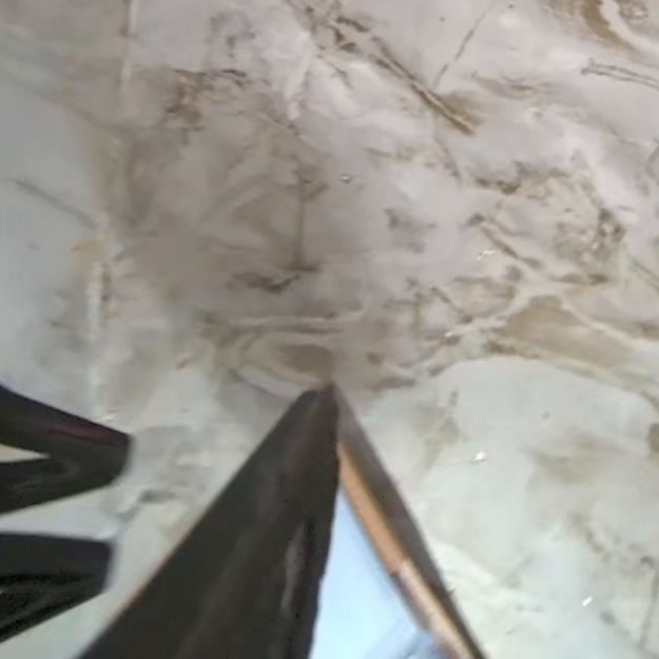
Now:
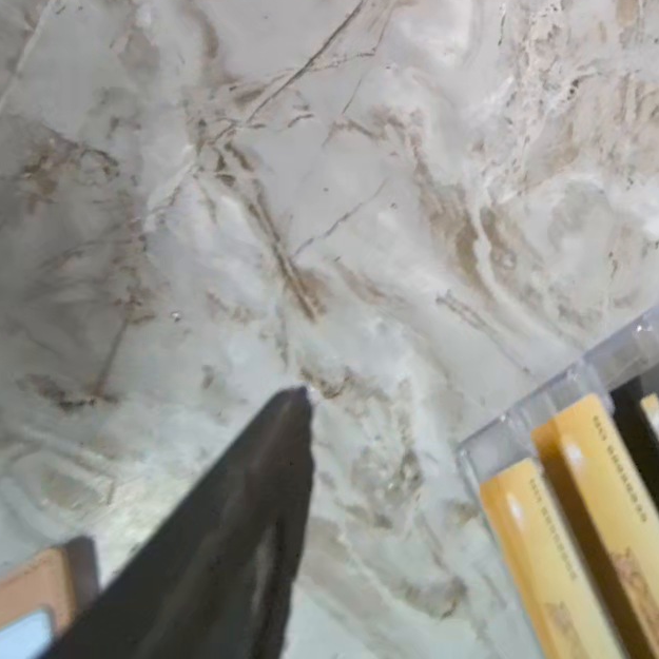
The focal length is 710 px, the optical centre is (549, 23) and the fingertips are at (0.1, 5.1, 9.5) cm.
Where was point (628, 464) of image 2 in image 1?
out of view
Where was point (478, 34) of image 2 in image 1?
out of view
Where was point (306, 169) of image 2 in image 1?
[417, 9]
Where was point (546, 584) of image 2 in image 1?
out of view
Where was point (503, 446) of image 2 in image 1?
out of view
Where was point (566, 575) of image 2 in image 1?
out of view
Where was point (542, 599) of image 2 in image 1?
out of view
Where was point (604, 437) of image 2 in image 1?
out of view
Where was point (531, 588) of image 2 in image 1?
out of view
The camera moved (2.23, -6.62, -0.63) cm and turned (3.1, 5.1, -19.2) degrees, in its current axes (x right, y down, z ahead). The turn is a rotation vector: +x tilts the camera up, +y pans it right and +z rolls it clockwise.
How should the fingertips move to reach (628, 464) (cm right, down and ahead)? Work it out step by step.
Same point in image 1: out of view, so can't triangulate
Depth ~ 17.5 cm
Right of the camera ~ 2.0 cm
Down from the camera ~ 10.2 cm
Offset = (right, down, depth) - fingertips = (2.0, 10.2, 17.5) - (0.1, 5.1, 9.5) = (1.9, 5.1, 8.0) cm
Would the fingertips close on that exact spot? no
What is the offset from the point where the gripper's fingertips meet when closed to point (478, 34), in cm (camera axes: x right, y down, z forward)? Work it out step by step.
Same point in image 1: out of view, so can't triangulate
Depth ~ 30.0 cm
Right of the camera = (x - centre x) * depth / focal length = (478 - 549) * 30.0 / 710 = -3.0 cm
Down from the camera = (y - centre y) * depth / focal length = (34 - 23) * 30.0 / 710 = 0.5 cm
Offset = (right, down, depth) - fingertips = (-3.0, 0.5, 30.0) - (0.1, 5.1, 9.5) = (-3.1, -4.6, 20.5) cm
Would the fingertips close on that exact spot? no
